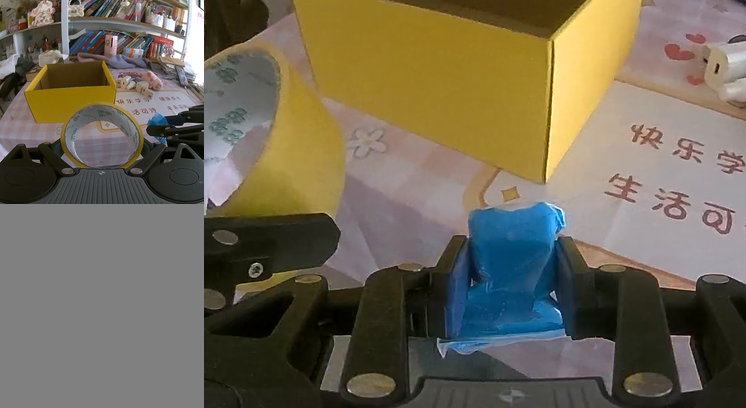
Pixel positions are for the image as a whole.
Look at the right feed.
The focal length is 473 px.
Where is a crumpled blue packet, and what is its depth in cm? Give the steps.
Pixel: (511, 271)
Endpoints: (504, 209), (504, 341)
Size in pixels = 341 - 209 = 132 px
True size ~ 4.0 cm
Distance from the camera = focal length * true size / size in pixels = 473 * 4.0 / 132 = 14.3 cm
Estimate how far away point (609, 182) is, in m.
0.339
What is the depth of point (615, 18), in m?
0.366
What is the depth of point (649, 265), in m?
0.285
